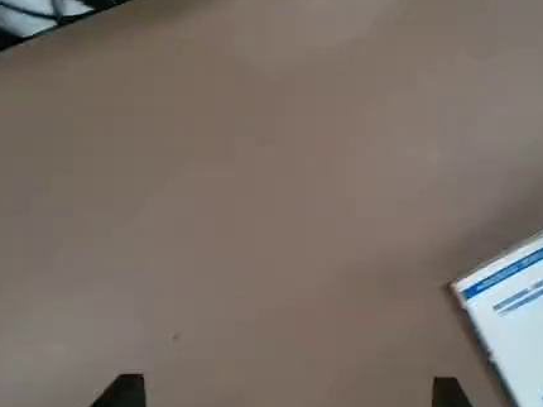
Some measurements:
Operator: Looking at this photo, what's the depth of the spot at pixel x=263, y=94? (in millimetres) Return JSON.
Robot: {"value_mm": 454}
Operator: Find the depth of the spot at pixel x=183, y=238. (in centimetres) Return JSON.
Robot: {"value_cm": 44.4}
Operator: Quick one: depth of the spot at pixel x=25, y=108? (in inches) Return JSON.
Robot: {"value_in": 18.4}
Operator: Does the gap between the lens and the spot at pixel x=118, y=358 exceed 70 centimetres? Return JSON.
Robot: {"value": false}
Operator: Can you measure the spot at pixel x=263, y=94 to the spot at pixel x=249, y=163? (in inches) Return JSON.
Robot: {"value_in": 2.6}
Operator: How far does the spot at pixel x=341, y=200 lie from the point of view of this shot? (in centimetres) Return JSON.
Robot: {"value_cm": 43.9}
